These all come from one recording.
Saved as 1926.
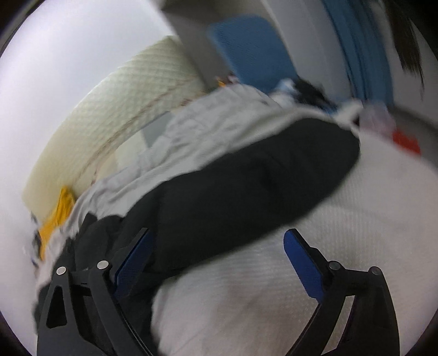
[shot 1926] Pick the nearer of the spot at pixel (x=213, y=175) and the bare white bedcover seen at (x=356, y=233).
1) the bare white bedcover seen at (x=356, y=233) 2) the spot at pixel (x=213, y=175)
1
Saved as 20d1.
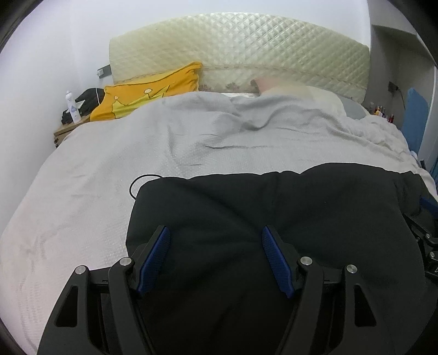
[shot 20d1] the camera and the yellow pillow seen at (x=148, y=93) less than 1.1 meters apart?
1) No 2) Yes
2
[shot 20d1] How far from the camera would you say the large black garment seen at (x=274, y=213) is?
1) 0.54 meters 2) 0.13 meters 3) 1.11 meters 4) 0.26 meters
2
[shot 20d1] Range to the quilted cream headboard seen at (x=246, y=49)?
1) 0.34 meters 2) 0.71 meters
2
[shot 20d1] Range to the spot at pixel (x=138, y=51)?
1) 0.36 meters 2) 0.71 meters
2
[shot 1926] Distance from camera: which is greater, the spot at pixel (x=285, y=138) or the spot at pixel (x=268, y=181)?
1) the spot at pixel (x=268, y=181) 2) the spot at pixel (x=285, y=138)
2
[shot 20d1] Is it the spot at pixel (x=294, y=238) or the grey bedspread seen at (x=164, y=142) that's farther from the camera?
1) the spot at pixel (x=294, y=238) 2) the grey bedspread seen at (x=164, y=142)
2
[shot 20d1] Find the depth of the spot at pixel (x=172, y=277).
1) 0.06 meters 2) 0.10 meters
2
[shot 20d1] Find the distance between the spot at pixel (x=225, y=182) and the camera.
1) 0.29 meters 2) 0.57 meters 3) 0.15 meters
3
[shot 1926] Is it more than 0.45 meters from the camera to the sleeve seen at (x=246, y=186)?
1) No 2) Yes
1
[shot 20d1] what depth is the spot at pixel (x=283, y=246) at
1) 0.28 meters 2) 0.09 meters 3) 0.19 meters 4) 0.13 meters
2
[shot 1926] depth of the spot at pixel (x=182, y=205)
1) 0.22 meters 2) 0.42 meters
1
